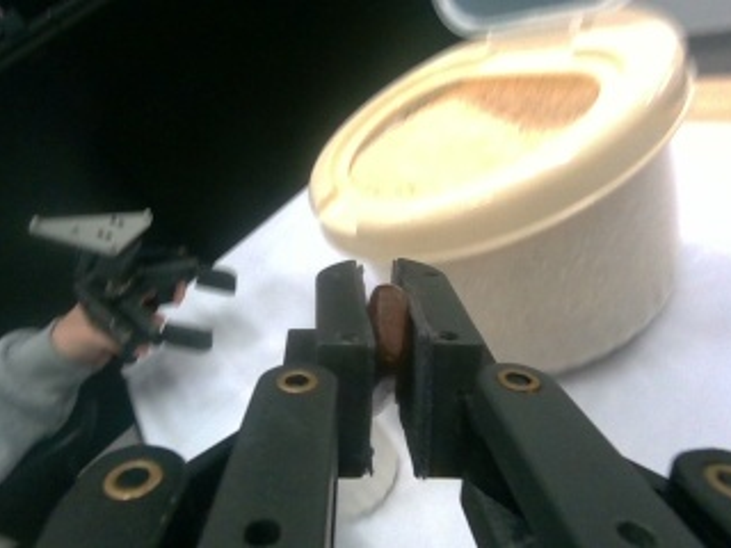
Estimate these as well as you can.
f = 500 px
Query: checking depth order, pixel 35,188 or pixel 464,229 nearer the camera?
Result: pixel 464,229
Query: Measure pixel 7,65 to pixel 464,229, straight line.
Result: 113.5 centimetres
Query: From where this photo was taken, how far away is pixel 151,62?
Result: 110.9 centimetres
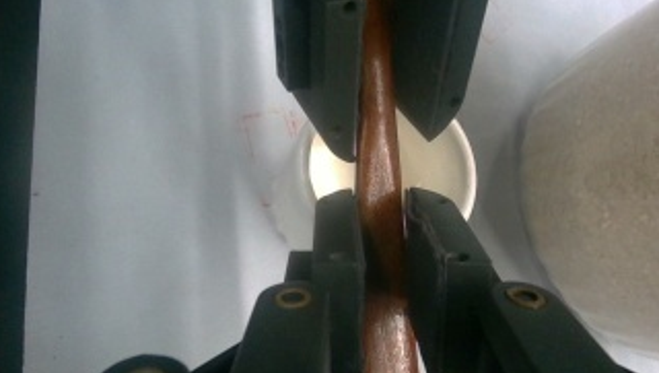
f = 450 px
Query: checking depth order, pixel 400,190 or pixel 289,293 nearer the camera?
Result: pixel 289,293
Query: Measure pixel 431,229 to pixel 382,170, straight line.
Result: 2.0 centimetres
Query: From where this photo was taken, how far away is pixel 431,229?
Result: 8.1 centimetres
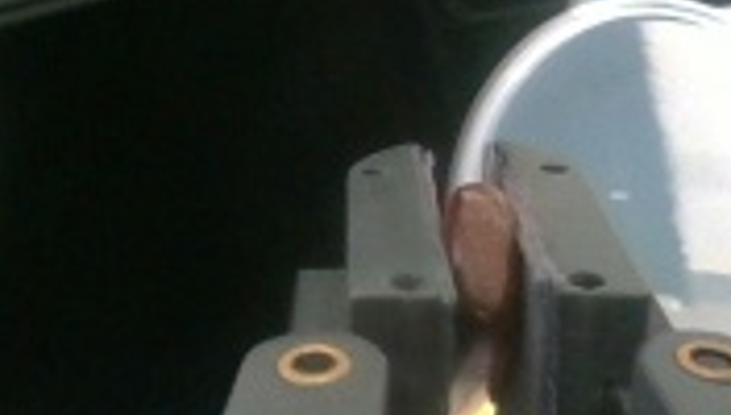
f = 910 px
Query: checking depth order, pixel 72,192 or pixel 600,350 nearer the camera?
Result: pixel 600,350
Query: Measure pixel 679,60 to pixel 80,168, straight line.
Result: 111.2 centimetres
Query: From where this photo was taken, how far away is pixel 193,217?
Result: 140.6 centimetres
